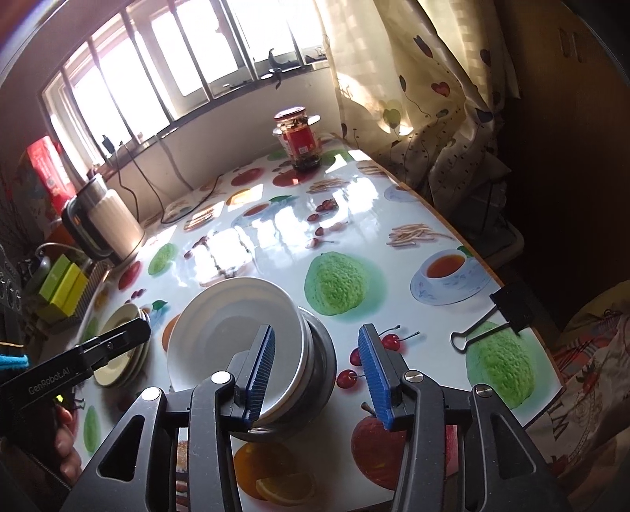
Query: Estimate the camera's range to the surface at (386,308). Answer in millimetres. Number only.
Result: 234
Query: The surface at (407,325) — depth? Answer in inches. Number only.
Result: 8.5
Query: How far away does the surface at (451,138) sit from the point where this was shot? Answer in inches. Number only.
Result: 17.6
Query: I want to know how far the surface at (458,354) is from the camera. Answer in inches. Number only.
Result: 7.0
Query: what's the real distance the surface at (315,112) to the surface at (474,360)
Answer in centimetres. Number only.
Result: 71.7
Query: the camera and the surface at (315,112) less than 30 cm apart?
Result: no
